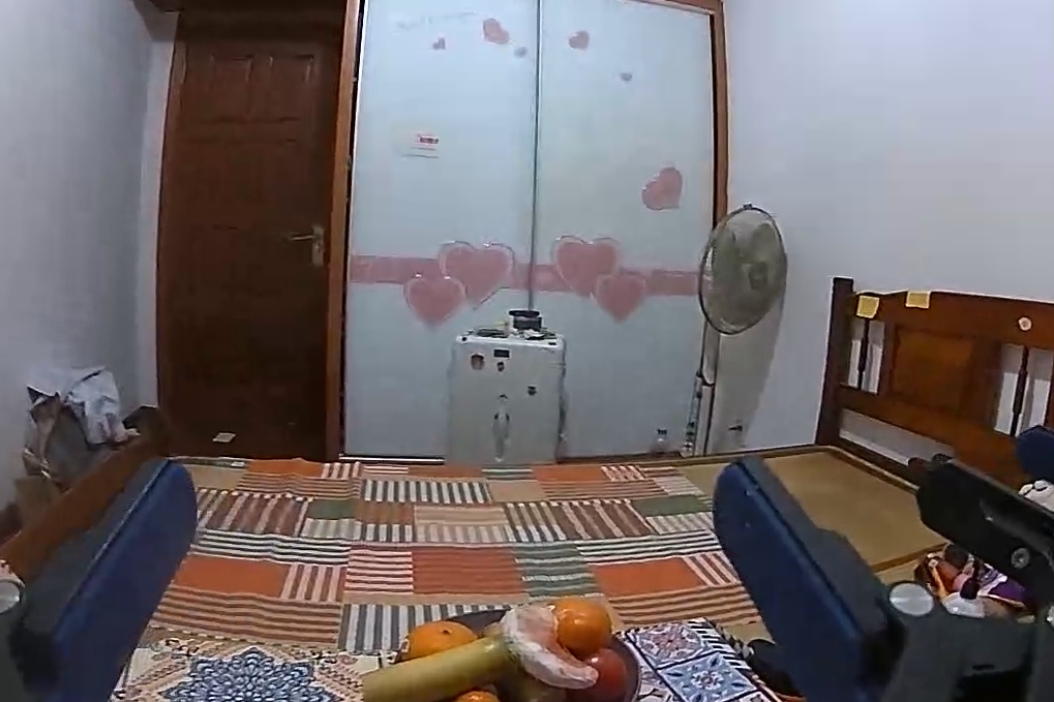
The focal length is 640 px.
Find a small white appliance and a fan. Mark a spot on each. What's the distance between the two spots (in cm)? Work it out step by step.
Small white appliance: pixel (508, 396), depth ≈ 201.2 cm
Fan: pixel (743, 267), depth ≈ 193.1 cm
Difference across the image ≈ 87.3 cm
Depth difference = 201.2 - 193.1 = 8.1 cm
Straight-line distance = √(difference across the image² + depth difference²) = √(87.3² + 8.1²) = 87.7 cm
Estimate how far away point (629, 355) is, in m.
2.44
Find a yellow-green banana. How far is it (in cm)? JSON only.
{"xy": [441, 673], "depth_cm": 38.3}
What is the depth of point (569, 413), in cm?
241.7
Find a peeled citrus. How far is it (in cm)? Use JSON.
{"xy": [544, 650], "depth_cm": 39.6}
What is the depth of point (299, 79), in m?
2.83
